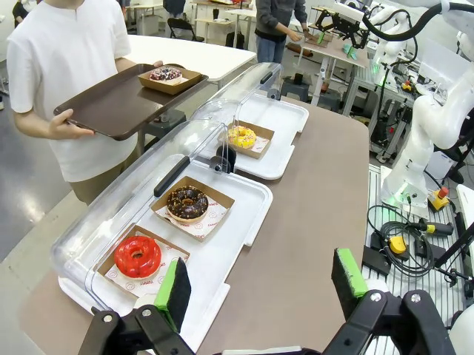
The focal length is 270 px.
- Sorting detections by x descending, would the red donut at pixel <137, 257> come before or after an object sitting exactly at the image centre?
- After
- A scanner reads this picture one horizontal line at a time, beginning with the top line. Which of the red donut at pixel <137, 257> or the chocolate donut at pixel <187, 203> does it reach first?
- The chocolate donut
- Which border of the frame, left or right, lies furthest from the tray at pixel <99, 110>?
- Right
